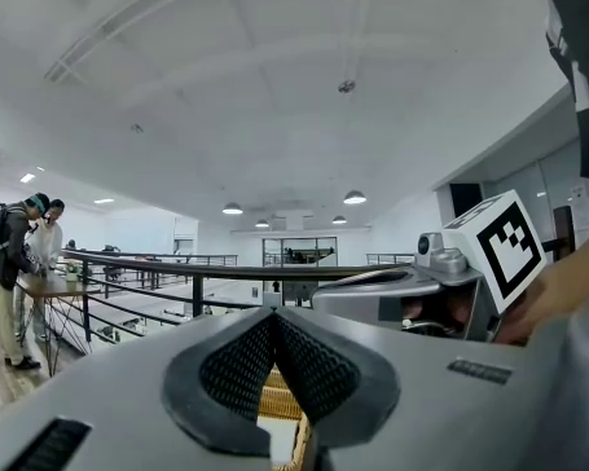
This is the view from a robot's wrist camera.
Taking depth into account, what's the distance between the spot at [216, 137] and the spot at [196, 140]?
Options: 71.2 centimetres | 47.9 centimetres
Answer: 47.9 centimetres
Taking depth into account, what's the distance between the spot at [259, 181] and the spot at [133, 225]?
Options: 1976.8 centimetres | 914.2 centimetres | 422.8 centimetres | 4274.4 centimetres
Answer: 422.8 centimetres
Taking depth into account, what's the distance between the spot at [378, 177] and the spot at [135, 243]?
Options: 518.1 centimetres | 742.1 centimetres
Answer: 742.1 centimetres
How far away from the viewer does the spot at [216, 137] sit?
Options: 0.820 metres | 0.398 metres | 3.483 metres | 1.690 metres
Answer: 3.483 metres
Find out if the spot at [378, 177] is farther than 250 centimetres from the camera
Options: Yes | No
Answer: Yes
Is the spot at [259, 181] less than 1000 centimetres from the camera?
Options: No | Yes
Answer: Yes
